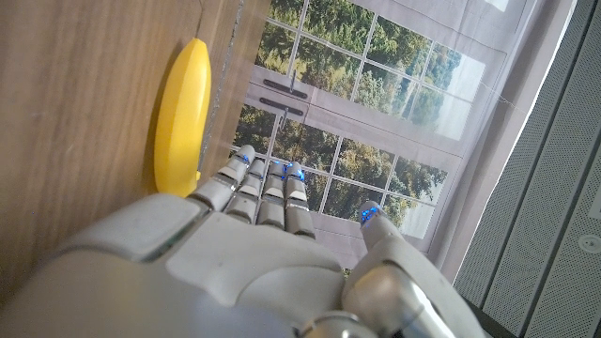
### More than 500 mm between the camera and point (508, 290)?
yes

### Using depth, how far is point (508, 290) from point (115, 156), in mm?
1622 mm

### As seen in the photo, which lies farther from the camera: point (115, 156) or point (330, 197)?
point (330, 197)

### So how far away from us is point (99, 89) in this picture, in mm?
110 mm

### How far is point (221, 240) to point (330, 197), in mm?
594 mm

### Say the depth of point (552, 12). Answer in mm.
652 mm

